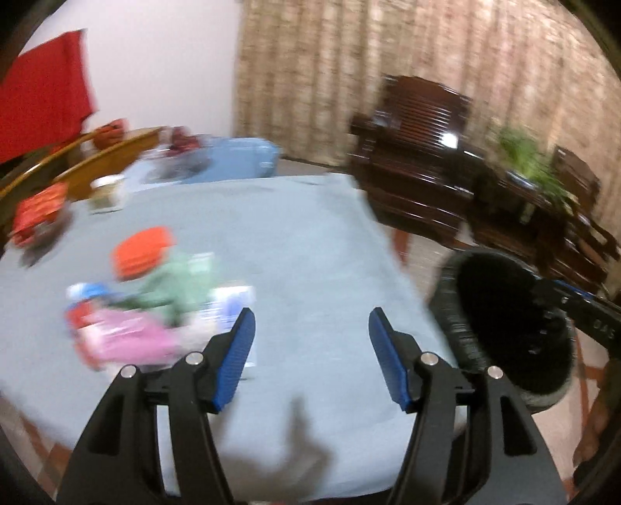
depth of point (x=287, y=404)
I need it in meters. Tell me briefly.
The camera is separated from point (x=287, y=404) by 0.202 m.
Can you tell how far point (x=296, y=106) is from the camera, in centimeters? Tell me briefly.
Point (x=296, y=106) has a depth from the camera of 198.5 cm.
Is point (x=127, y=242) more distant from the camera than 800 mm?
No
